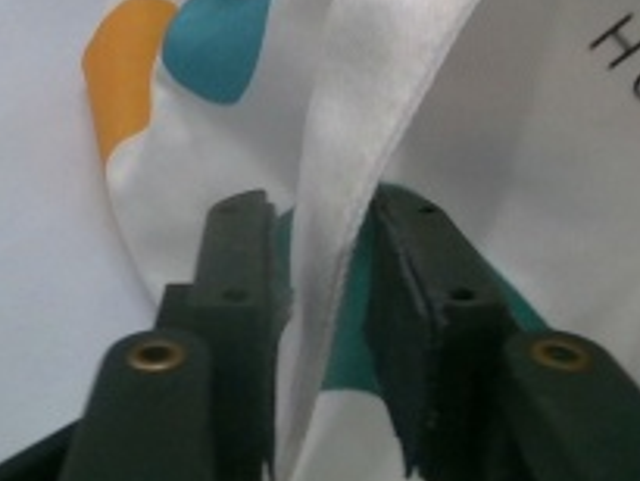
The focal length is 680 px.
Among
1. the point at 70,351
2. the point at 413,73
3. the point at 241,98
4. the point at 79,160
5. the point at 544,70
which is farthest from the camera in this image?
the point at 79,160

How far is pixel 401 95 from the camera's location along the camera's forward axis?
86 mm

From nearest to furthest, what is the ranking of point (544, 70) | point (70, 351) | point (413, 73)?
point (413, 73) → point (544, 70) → point (70, 351)

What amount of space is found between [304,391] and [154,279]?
0.136 meters

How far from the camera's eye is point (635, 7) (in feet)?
0.429

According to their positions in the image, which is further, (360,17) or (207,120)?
(207,120)

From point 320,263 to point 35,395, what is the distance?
0.152 m

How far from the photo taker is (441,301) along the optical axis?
0.081 metres

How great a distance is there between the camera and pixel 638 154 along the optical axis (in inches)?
5.61

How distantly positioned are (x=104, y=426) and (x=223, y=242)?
3.8 cm

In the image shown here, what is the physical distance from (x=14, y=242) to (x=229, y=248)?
17.3cm

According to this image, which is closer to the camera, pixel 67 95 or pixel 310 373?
pixel 310 373

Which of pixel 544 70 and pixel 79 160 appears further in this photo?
pixel 79 160

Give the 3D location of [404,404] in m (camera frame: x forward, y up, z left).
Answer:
(0.088, -0.021, -0.010)

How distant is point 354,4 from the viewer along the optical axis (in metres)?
0.091

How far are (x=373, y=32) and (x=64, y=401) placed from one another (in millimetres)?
168

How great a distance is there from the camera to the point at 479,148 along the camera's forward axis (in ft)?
0.507

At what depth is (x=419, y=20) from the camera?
0.281ft

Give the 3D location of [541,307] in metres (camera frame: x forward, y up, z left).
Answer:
(0.165, -0.015, -0.051)

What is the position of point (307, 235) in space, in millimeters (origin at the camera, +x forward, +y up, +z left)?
(97, 1, 2)

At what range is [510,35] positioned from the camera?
0.460 ft

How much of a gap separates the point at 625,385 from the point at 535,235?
0.093 meters

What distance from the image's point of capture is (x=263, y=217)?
0.107 m
